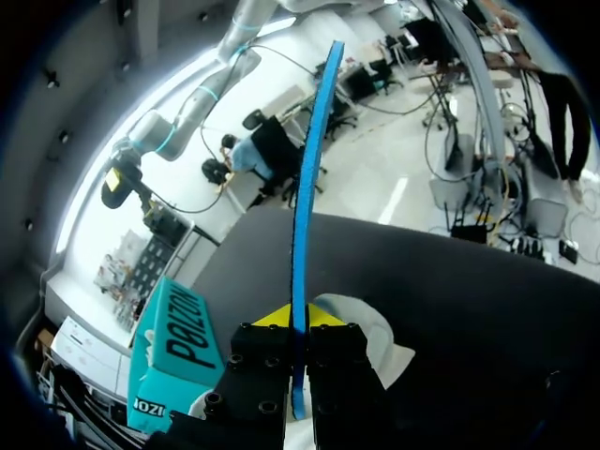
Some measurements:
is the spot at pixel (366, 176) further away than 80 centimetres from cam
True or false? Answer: true
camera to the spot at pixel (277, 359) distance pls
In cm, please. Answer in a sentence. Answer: Seen from the camera, the spot at pixel (277, 359) lies at a depth of 7 centimetres.
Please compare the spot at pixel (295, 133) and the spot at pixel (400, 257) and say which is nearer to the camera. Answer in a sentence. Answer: Between the spot at pixel (295, 133) and the spot at pixel (400, 257), the one more in the foreground is the spot at pixel (400, 257).
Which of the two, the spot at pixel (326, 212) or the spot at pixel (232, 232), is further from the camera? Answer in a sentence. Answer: Of the spot at pixel (326, 212) and the spot at pixel (232, 232), the one sitting further away is the spot at pixel (326, 212).
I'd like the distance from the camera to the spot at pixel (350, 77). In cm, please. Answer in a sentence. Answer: The spot at pixel (350, 77) has a depth from the camera of 315 centimetres.
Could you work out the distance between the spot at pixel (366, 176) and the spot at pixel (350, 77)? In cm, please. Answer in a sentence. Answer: In the real scene, the spot at pixel (366, 176) and the spot at pixel (350, 77) are separated by 307 centimetres, point to point.
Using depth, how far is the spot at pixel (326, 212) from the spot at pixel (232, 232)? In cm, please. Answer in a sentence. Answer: The 3D distance between the spot at pixel (326, 212) and the spot at pixel (232, 232) comes to 119 centimetres.
